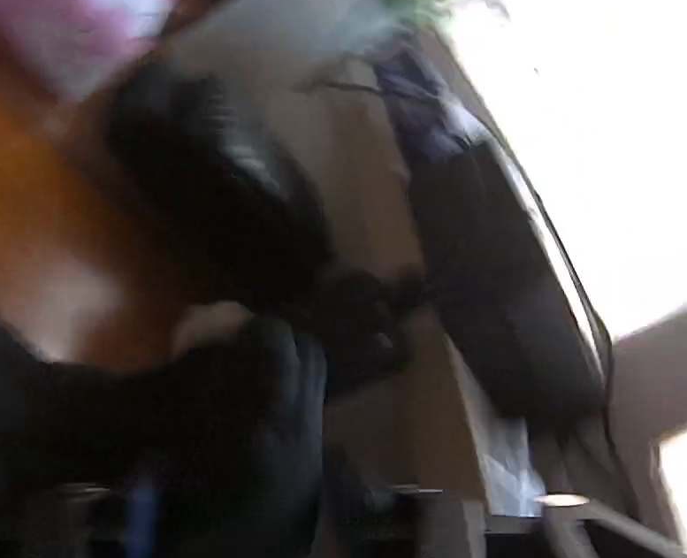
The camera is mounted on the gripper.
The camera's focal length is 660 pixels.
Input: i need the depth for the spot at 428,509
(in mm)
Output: ~92 mm
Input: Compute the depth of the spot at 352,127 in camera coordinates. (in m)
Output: ~0.418 m
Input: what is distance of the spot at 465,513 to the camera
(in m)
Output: ~0.090 m
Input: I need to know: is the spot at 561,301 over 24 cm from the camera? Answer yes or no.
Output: Yes
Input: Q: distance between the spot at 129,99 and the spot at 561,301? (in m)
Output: ~0.241 m
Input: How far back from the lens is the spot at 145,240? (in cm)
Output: ~29.5 cm
